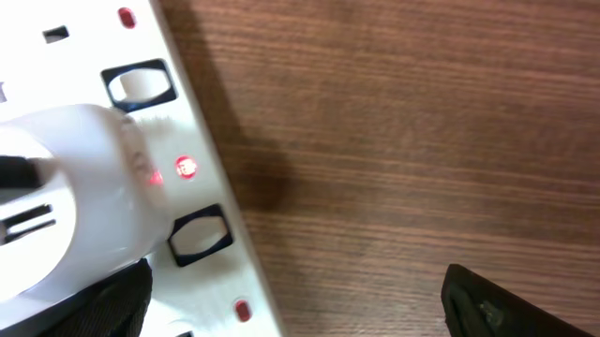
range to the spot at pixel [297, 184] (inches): 5.0
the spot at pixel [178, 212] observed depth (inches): 4.3
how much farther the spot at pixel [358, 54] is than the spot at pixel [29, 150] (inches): 2.4
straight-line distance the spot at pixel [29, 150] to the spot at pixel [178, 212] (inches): 2.0
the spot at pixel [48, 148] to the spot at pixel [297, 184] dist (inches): 3.2
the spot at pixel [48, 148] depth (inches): 2.7
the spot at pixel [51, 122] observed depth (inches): 2.8
